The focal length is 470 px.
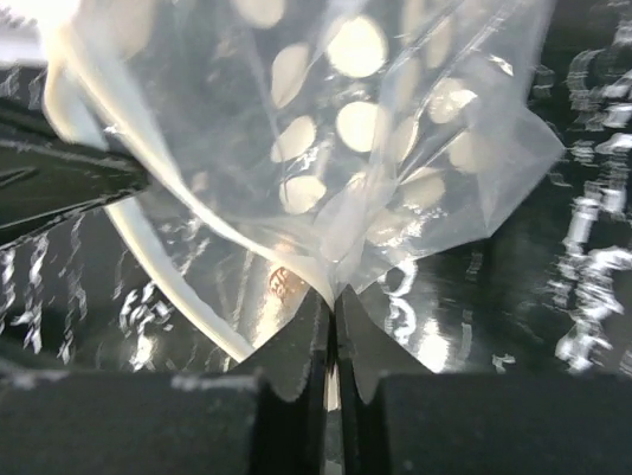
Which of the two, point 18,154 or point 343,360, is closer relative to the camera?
point 343,360

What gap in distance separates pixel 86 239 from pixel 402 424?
1.474ft

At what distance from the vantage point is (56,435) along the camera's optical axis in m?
0.032

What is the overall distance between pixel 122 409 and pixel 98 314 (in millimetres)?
439

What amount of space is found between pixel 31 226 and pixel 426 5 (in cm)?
19.9

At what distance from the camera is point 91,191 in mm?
175

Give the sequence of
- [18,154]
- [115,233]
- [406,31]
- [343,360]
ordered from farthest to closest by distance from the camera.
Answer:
1. [115,233]
2. [406,31]
3. [18,154]
4. [343,360]

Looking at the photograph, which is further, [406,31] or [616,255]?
[616,255]

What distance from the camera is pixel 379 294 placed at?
0.349m

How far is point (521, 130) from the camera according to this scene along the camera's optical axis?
12.31 inches

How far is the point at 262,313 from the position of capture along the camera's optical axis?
27.2 centimetres

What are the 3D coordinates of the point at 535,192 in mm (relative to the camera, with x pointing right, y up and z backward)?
(152, 31, -313)

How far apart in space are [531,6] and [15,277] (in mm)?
500

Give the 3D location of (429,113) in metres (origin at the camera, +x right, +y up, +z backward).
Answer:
(0.057, 0.062, -0.230)

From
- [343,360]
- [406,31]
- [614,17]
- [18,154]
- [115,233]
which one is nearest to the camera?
[343,360]

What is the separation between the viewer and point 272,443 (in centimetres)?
4.4

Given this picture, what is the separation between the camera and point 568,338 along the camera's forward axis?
31.1 cm

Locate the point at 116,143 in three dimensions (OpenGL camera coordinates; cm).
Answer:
(-7.4, 3.5, -17.6)

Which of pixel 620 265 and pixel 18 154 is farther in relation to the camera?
pixel 620 265

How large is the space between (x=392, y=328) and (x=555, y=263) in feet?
0.408

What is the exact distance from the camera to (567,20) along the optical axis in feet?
0.985

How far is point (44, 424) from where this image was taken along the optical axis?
3.3cm

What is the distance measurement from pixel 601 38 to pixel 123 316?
432 millimetres
